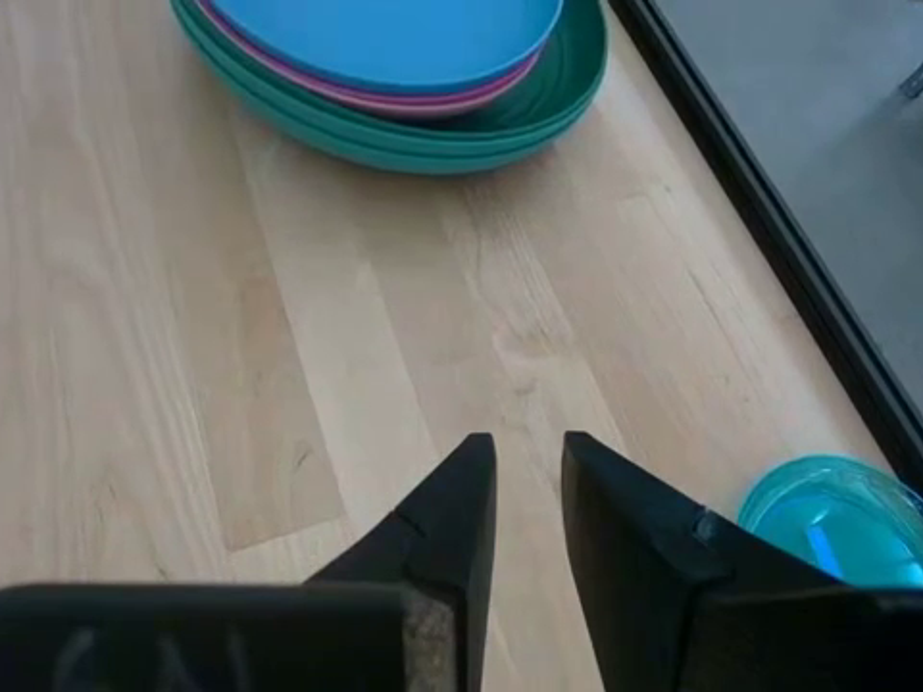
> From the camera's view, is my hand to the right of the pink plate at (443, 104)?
yes
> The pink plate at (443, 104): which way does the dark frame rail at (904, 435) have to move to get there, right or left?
left
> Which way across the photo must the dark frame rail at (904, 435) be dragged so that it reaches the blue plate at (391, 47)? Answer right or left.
left
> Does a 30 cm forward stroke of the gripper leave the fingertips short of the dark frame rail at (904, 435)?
no
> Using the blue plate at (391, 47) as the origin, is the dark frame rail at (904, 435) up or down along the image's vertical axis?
down
